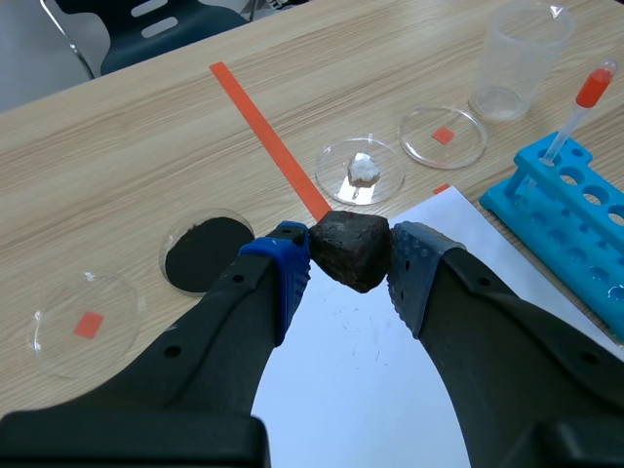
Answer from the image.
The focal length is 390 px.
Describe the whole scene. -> A gripper with blue on its fingertips holds a dark, rock-like lump above a white sheet of paper on a table. Around it are several clear round dishes, one with black material and one with a whitish piece, along with a strip of orange tape. A blue rack holding a tube with a red part and a clear plastic cup are on the right, and part of a dark chair shows at the top left.
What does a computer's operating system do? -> It manages the computer's hardware and lets other programs run on it.
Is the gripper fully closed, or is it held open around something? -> It is held partly open around a dark, rock-like object.
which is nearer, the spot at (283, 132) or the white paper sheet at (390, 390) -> The white paper sheet at (390, 390)
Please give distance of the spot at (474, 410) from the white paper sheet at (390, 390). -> 19.6 cm
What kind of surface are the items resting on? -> A light wood-grain tabletop
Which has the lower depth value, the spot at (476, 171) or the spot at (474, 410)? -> The spot at (474, 410)
